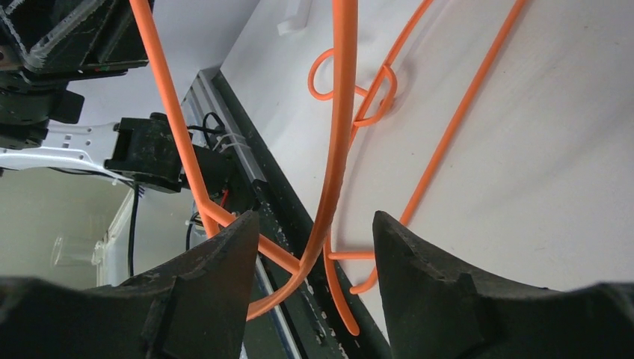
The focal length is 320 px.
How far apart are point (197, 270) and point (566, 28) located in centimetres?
28.2

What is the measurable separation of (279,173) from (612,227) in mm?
327

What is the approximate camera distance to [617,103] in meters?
0.196

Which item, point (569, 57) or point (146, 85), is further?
point (146, 85)

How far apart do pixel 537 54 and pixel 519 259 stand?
0.148m

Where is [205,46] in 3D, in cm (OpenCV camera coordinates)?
(-23.3, -27.0, 65.0)

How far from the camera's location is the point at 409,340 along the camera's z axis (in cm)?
9.0

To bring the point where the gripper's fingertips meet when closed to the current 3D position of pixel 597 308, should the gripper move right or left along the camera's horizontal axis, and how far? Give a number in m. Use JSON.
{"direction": "right", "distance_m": 0.031}

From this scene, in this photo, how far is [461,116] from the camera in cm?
26.0

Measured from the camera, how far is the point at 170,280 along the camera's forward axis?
0.072 meters

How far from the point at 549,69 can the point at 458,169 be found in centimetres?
9.2

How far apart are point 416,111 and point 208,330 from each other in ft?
0.861

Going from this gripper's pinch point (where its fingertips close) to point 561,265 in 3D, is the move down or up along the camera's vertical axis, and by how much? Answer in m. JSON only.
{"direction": "down", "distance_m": 0.036}

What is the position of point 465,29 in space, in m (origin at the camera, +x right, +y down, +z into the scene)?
(0.127, -0.131, 0.279)

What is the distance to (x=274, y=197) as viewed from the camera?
415 mm

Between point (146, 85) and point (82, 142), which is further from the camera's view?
point (146, 85)

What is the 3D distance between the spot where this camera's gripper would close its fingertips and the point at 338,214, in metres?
0.180

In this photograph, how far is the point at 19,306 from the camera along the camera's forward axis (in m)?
0.033

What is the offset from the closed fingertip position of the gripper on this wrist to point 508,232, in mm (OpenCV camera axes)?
(130, 19, 69)

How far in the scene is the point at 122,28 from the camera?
0.488 ft

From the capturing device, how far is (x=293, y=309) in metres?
0.333

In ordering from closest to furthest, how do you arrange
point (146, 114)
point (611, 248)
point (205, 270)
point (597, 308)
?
point (597, 308) < point (205, 270) < point (611, 248) < point (146, 114)

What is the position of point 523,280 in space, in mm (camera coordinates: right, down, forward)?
(132, 65, 206)

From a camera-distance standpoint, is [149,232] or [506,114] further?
[149,232]

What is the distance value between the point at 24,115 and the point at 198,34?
0.455m

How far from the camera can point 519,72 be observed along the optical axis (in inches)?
9.41

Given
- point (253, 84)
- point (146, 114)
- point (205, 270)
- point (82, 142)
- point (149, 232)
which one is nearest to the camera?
point (205, 270)
